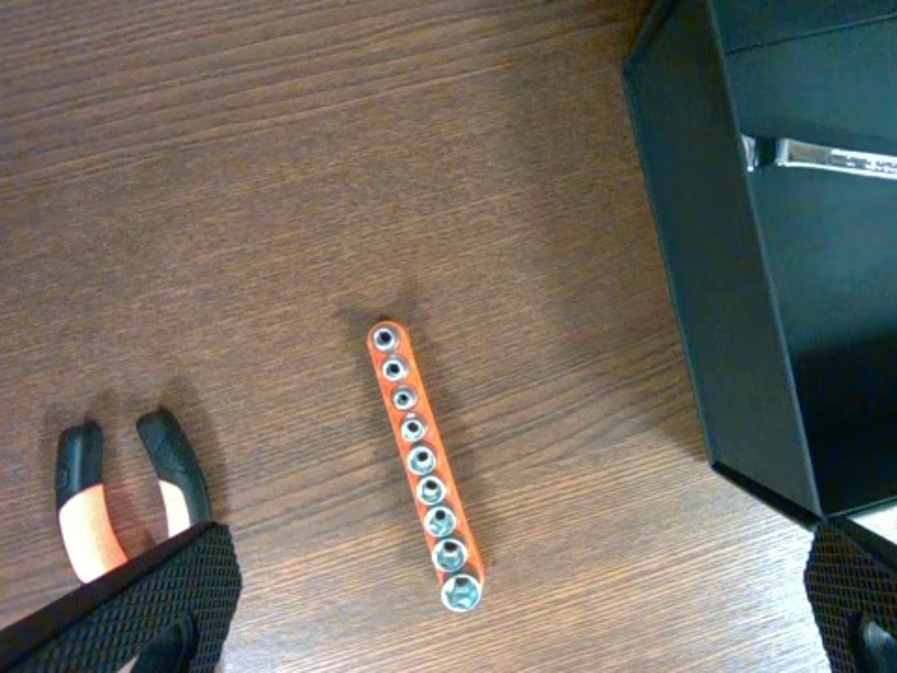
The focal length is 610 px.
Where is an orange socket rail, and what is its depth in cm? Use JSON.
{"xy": [456, 559], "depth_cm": 24.1}
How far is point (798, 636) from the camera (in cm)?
27.7
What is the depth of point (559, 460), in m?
0.27
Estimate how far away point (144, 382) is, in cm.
25.0
